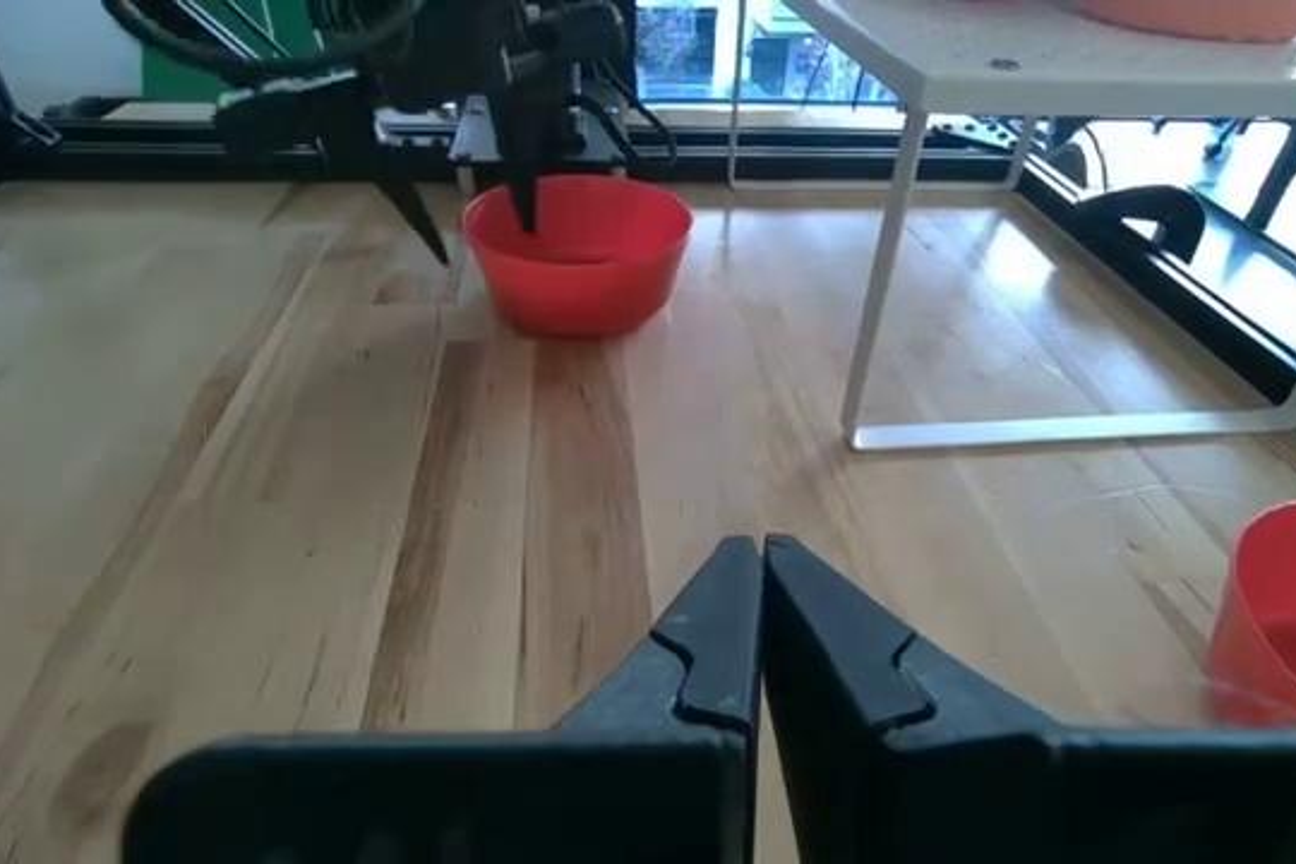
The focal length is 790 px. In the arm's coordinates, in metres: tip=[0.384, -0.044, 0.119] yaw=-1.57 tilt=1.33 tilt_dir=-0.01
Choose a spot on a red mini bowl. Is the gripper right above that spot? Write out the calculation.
Red mini bowl: pixel (577, 277)
Going straight down, the gripper lands: below the image
Offset right in the image ≈ -0.062 m
Offset up in the image ≈ 0.262 m
Image right, in the arm's axes = (cos(yaw), sin(yaw)) = (cos(-1.57), sin(-1.57)) = (0.001, -1.000)
Image up, in the arm's axes = (-sin(yaw), cos(yaw)) = (1.000, 0.001)
Move = offset right × image right + offset up × image up = -0.062 × (0.001, -1.000) + 0.262 × (1.000, 0.001) = (0.262, 0.062) m
Target = tip + move = (0.384, -0.044) + (0.262, 0.062) = (0.646, 0.018) m
Length of the move = √(0.262² + 0.062²) = 0.269 m
Lined up (within 0.02 m)? 0.269 ≥ 0.02, so no
